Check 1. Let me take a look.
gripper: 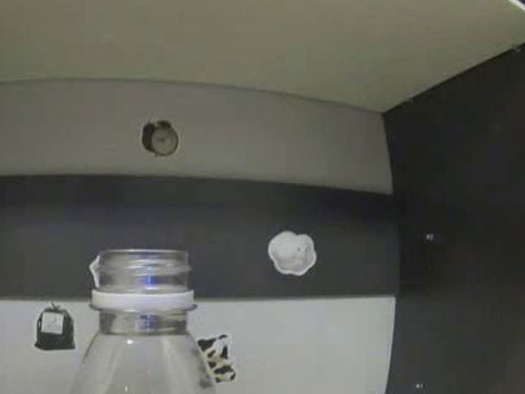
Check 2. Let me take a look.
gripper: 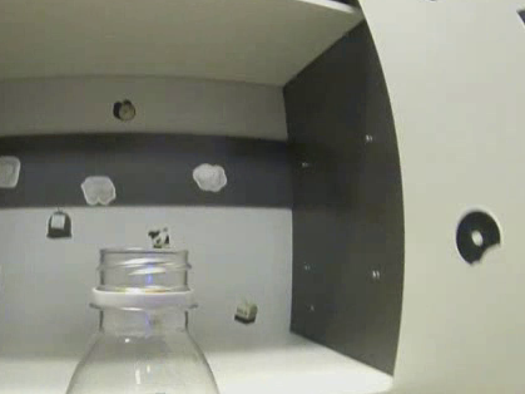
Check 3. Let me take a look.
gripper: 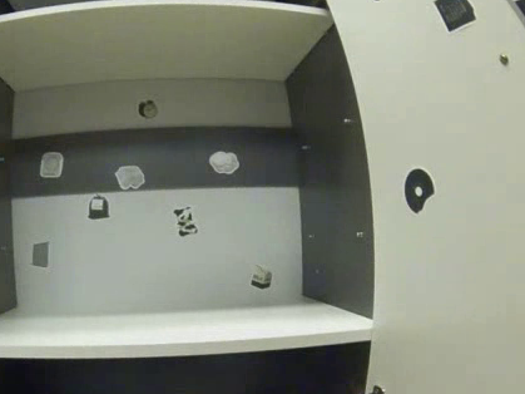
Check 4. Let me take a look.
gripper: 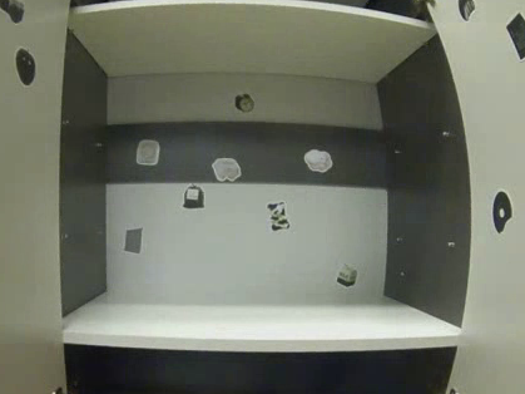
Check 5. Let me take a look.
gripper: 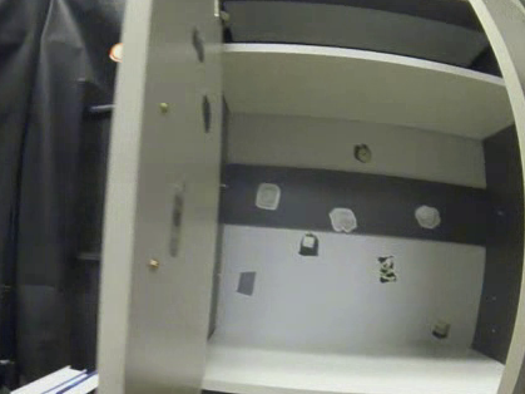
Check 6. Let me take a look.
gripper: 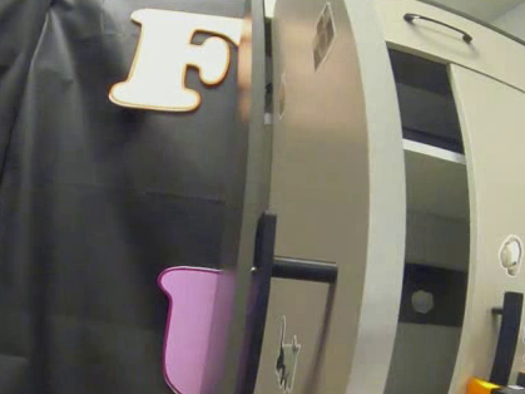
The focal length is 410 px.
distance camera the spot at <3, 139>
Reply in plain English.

Estimated at 21.7 inches.

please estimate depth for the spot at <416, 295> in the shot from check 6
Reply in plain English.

I'd say 26.2 inches.

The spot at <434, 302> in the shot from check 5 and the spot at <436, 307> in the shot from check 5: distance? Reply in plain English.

~0.5 inches

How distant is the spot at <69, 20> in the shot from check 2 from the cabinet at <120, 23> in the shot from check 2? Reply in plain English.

Straight line: 2.3 inches.

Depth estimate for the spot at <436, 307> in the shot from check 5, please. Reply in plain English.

25.9 inches.

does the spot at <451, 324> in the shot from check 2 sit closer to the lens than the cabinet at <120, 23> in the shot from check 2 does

Yes.

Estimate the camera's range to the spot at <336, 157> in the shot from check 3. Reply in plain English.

The camera is 21.7 inches from the spot at <336, 157> in the shot from check 3.

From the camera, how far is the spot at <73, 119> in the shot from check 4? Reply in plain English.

About 18.3 inches from the camera.

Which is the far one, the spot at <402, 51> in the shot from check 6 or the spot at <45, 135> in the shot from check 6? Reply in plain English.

The spot at <45, 135> in the shot from check 6, by depth.

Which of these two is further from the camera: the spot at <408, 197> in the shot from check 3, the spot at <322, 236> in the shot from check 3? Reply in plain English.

The spot at <322, 236> in the shot from check 3 sits farther back.

